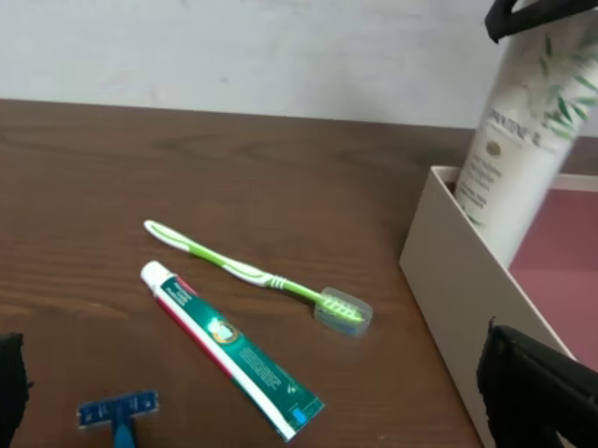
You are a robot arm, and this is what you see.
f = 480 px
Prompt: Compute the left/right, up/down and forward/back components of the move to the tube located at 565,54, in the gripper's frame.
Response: 16.8 centimetres right, then 2.5 centimetres up, then 18.0 centimetres forward

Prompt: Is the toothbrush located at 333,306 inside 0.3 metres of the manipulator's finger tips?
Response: Yes

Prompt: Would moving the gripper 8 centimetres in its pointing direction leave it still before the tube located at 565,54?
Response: Yes

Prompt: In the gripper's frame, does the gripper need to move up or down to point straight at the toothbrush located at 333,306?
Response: Down

